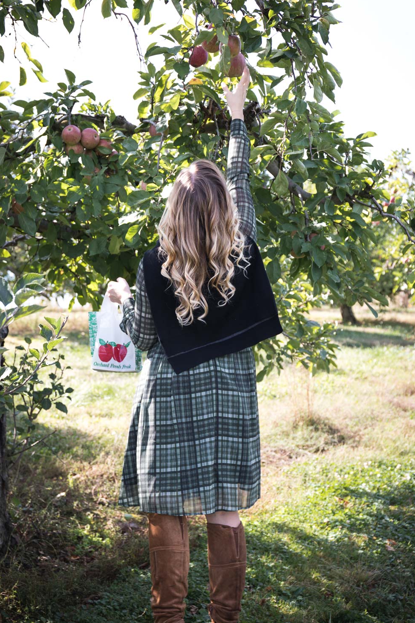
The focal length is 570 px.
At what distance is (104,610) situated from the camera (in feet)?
7.90

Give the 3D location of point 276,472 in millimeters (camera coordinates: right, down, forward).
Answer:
(564, 1312, 4641)

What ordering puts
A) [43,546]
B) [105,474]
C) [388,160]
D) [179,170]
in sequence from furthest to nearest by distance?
[388,160] → [105,474] → [43,546] → [179,170]

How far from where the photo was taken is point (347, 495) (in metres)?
4.09

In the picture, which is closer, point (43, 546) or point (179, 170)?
point (179, 170)

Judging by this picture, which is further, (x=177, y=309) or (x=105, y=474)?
(x=105, y=474)

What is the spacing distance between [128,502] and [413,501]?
2.76 metres

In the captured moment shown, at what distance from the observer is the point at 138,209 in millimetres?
2199

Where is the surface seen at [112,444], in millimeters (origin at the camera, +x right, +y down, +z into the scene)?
(-829, 1156, 4926)

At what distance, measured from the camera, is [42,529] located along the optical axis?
3.15m

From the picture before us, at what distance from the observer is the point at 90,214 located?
257 centimetres

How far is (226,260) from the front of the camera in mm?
1790

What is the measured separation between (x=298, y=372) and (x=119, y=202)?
5.61 meters

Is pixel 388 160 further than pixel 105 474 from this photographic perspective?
Yes

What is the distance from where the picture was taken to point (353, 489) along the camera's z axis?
4207mm

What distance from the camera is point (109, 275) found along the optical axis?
2867 millimetres

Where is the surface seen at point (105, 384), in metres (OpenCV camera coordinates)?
(-1.36, 0.97, 7.56)

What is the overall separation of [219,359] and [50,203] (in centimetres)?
152

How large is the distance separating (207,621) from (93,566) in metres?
0.78

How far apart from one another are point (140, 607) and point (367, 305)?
5.54 feet

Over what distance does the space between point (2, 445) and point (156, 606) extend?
133 centimetres

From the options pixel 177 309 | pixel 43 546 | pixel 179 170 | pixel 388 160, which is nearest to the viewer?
pixel 177 309

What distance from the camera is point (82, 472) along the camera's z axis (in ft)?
13.9
